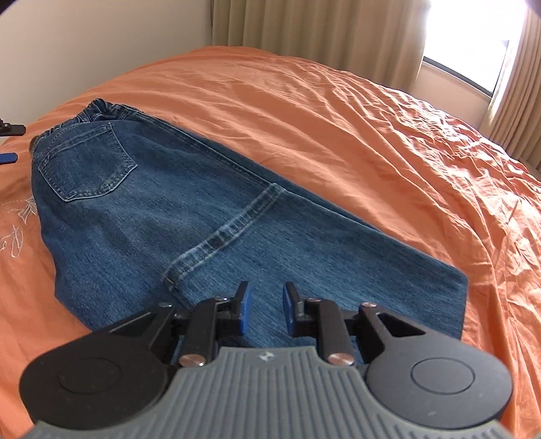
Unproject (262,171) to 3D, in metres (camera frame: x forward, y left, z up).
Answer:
(0.320, 0.008, 0.070)

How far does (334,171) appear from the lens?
1.162ft

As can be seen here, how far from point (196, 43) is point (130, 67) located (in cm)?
58.1

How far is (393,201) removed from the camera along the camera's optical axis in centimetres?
32.5

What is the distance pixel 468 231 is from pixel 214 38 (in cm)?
186.6

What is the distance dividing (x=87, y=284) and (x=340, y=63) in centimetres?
159.9

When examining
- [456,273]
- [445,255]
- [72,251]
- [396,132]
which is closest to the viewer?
[72,251]

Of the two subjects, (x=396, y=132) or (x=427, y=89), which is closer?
(x=396, y=132)

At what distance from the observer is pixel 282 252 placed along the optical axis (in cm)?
24.7

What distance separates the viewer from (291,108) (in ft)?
1.474

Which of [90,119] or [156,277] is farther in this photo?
[90,119]

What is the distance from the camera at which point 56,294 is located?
0.180m

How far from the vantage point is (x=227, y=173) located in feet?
1.033

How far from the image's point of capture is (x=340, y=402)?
4.2cm

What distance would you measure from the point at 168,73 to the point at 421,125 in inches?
28.26

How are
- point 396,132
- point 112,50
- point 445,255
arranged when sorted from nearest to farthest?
point 445,255 → point 396,132 → point 112,50

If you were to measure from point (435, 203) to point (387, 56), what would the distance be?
1303 mm

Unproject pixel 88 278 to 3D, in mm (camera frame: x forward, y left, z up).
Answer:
(190, 167, -48)

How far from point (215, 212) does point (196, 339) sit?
0.685 feet

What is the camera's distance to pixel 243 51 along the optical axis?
845 millimetres

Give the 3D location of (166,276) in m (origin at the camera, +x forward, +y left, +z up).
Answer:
(0.210, 0.090, -0.044)

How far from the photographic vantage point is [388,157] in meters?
0.391

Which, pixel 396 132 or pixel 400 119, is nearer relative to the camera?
pixel 396 132
